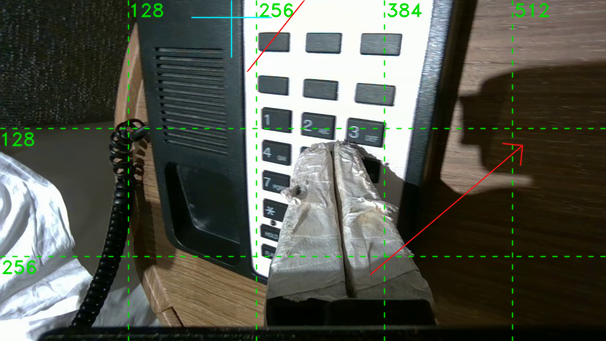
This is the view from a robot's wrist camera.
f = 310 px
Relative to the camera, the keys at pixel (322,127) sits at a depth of thirteen centimetres.
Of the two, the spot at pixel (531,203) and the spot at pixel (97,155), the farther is the spot at pixel (97,155).
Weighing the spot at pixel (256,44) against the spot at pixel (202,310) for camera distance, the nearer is the spot at pixel (256,44).
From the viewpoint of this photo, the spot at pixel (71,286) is forty-six centimetres away.
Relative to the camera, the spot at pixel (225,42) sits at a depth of thirteen centimetres.
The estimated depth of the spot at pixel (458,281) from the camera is fifteen centimetres.
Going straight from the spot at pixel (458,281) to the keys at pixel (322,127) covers ten centimetres.
